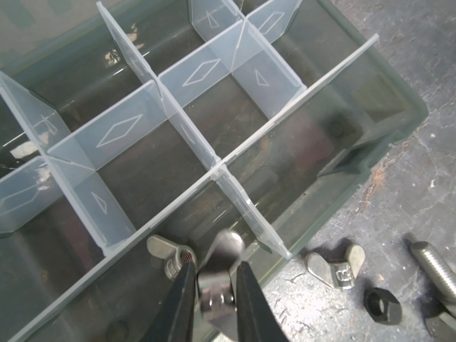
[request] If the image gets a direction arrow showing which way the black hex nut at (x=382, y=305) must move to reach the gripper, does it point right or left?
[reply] Left.
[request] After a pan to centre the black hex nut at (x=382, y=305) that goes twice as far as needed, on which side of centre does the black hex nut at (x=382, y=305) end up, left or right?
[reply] Left.
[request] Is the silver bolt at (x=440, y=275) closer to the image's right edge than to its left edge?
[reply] Yes.
